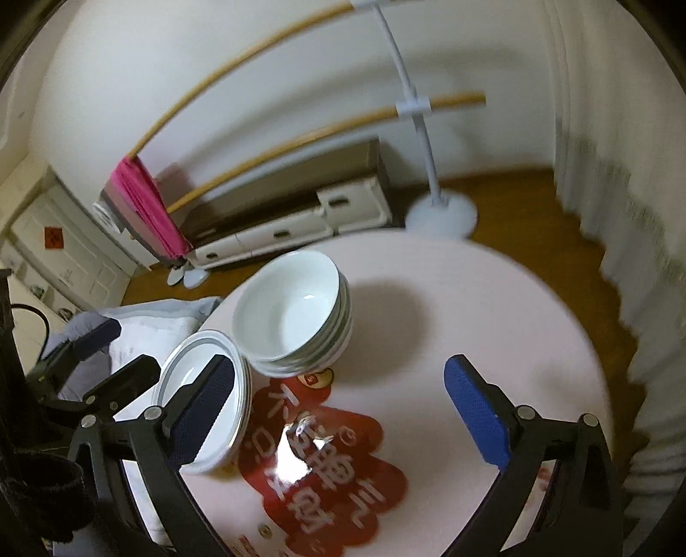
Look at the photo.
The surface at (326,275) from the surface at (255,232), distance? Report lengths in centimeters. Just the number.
129.8

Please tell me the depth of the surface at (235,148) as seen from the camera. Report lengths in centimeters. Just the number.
135.5

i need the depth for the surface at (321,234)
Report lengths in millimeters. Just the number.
1402

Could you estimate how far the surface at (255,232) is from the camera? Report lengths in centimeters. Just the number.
143.9

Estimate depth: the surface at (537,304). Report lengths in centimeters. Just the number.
21.0

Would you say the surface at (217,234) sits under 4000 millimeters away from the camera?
yes

